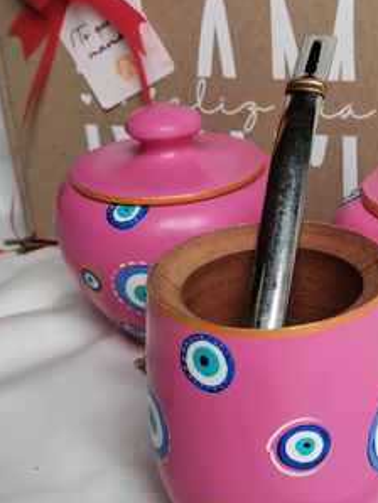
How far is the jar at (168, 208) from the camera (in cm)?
34.5
